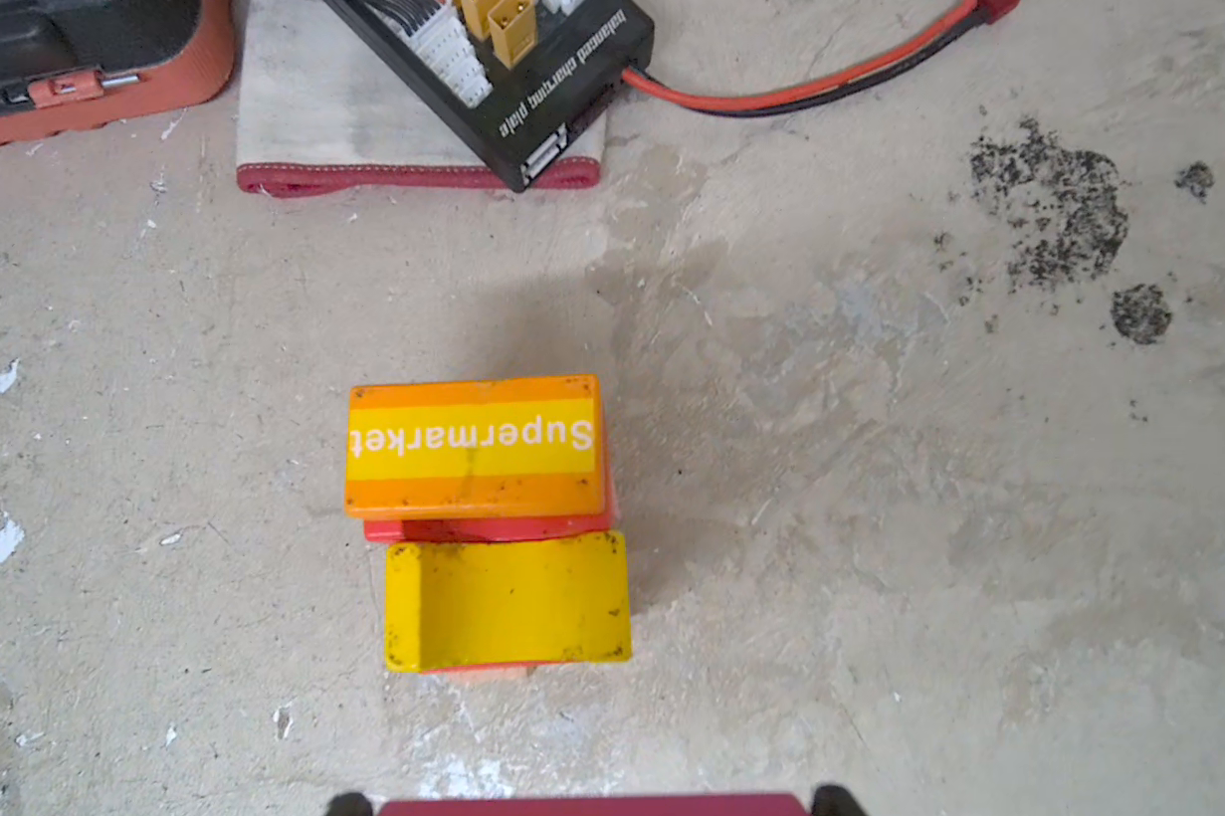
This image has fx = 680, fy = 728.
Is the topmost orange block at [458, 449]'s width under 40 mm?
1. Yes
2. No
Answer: 1.
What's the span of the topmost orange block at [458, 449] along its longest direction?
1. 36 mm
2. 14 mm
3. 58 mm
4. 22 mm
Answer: 3.
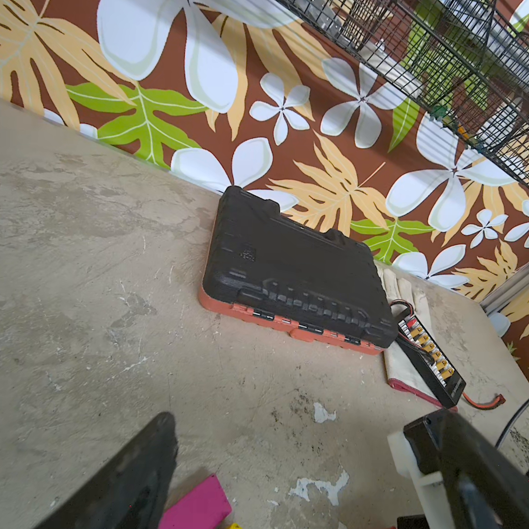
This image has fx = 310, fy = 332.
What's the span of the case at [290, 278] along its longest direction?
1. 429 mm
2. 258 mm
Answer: 2.
